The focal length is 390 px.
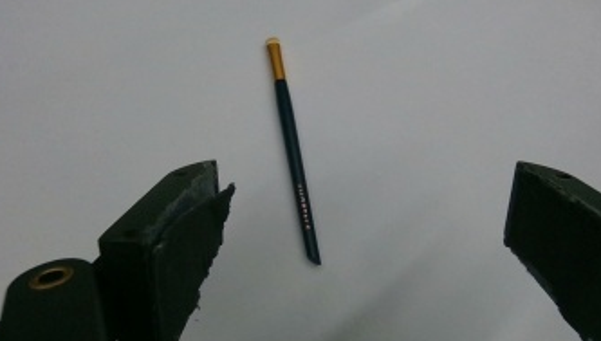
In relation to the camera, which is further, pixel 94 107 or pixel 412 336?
pixel 94 107

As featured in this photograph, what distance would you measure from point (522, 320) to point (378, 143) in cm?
10.2

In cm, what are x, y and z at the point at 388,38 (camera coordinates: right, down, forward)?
(6.0, -8.9, 25.6)

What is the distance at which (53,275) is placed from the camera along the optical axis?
0.222ft

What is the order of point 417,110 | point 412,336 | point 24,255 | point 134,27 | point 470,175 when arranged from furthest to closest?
1. point 134,27
2. point 417,110
3. point 470,175
4. point 24,255
5. point 412,336

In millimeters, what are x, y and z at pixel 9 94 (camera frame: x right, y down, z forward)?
(-160, -42, 226)

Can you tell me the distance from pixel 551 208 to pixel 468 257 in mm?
92

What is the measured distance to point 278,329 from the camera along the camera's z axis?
15.0 centimetres

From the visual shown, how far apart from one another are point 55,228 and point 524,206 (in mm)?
182

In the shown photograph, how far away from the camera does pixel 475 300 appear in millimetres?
155

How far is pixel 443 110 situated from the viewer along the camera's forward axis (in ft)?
0.71

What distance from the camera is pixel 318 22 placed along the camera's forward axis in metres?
0.27

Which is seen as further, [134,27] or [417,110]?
[134,27]

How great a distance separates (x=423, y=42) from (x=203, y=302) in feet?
0.68

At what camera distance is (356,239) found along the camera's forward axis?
0.563 ft

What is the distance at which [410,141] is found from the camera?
8.02 inches

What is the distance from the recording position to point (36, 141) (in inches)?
8.08

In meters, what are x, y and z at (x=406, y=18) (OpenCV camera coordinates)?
(0.076, -0.108, 0.270)

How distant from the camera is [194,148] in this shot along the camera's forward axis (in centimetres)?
20.2

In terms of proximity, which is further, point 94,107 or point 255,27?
point 255,27

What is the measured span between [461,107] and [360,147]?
6.8 cm

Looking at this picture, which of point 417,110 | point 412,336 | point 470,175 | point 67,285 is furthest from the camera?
point 417,110

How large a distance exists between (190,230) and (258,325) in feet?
0.28
